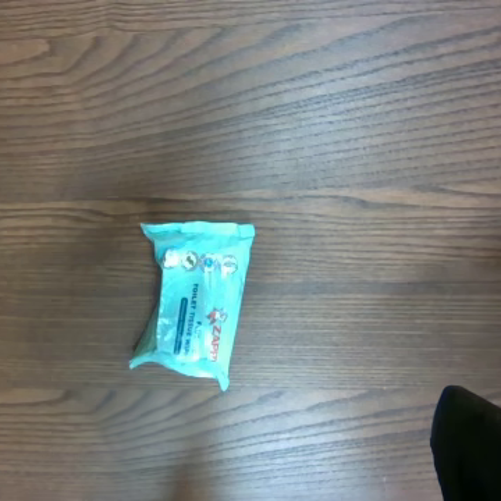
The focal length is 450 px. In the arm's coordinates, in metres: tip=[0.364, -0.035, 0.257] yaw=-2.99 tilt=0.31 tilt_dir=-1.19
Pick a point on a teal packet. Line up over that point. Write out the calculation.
Teal packet: pixel (202, 249)
Going straight down, the gripper lands at: (210, 244)
Error right in the image ≈ -0.007 m
Error up in the image ≈ -0.004 m
Image right, in the arm's axes = (cos(yaw), sin(yaw)) = (cos(-2.99), sin(-2.99)) = (-0.989, -0.151)
Image up, in the arm's axes = (-sin(yaw), cos(yaw)) = (0.151, -0.989)
Move = error right · image right + error up · image up = -0.007 · (-0.989, -0.151) + (-0.004) · (0.151, -0.989) = (0.006, 0.005) m
Target = tip + move = (0.364, -0.035) + (0.006, 0.005) = (0.370, -0.030) m
Length of the move = √(0.006² + 0.005²) = 0.008 m
Lined up to begin with (within 0.02 m)? 0.008 < 0.02, so yes
